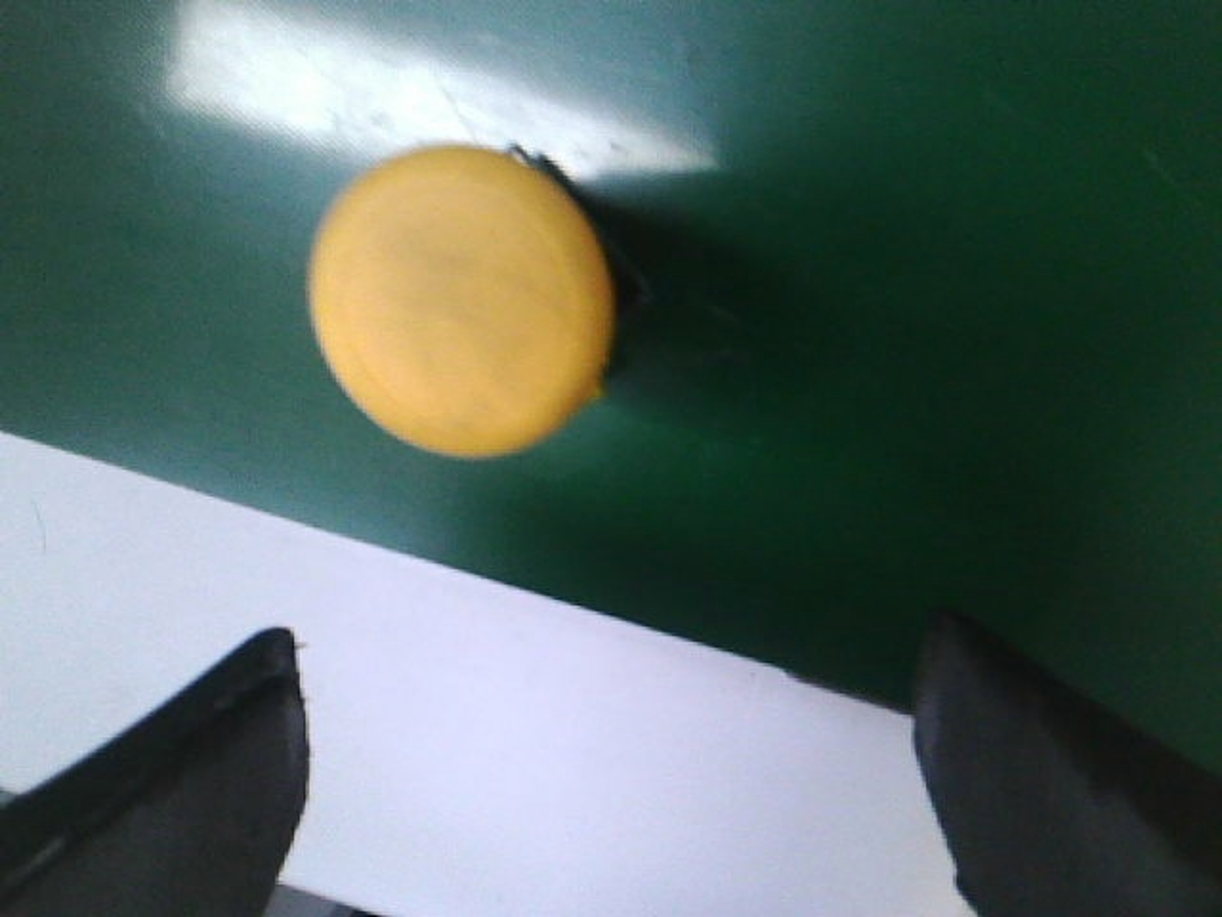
* **breadth of the yellow button:** 3.8cm
* **the yellow button depth:** 11.5cm
